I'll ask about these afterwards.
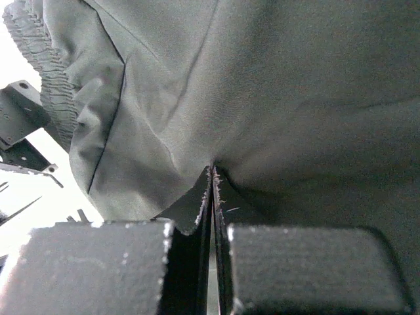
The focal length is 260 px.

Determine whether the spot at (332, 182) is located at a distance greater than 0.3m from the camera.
No.
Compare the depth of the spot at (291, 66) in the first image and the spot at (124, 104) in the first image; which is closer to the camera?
The spot at (291, 66) in the first image.
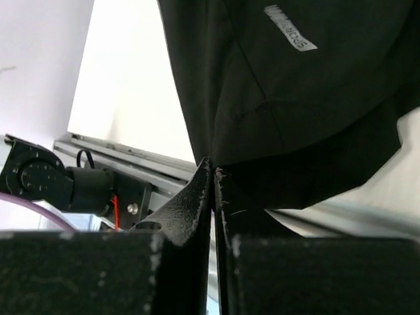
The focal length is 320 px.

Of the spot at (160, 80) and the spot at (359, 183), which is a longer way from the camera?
The spot at (160, 80).
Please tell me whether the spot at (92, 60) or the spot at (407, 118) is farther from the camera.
The spot at (92, 60).
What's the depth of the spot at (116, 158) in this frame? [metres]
~0.513m.
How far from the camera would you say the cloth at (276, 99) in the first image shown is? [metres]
~0.125m.
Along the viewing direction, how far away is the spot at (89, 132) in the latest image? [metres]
~0.619m.
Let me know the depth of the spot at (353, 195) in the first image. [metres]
~0.114m.
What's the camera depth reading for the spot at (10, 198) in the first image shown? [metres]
~0.199m.
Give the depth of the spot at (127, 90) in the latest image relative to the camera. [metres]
~0.536m.
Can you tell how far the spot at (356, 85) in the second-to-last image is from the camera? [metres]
~0.105m.
